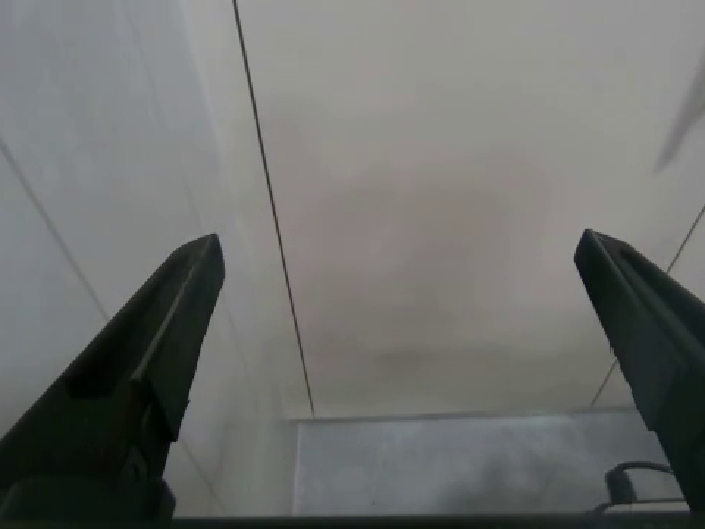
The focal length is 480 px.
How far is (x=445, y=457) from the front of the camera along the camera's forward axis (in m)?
0.737

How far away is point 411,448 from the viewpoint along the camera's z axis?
747 millimetres

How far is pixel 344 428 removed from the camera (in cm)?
77.3

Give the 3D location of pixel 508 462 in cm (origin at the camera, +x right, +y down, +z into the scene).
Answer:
(24.7, 31.1, 73.3)

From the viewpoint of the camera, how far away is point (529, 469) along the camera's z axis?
2.379ft

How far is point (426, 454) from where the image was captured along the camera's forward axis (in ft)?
2.428

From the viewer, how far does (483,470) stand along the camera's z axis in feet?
2.374

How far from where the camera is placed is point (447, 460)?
2.411 feet

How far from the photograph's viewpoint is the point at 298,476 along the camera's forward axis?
718 millimetres

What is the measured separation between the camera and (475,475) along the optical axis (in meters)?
0.720

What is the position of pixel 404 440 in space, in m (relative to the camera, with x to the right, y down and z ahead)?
(0.085, 0.281, 0.756)
